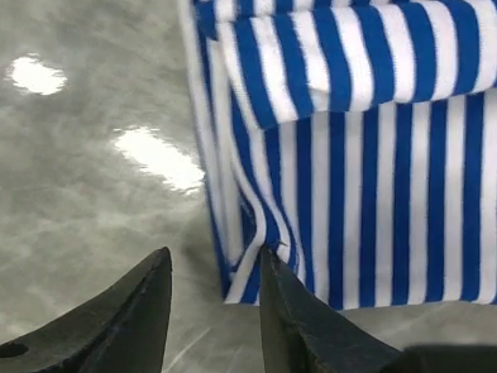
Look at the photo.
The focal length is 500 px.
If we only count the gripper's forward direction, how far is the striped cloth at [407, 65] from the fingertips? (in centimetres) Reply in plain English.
Measured along the approach axis, the fingertips are short of the striped cloth at [407, 65] by 2.2 cm.
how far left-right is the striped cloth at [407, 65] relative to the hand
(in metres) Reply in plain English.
The side offset from the fingertips to the striped cloth at [407, 65] works out to 0.048 m to the right.
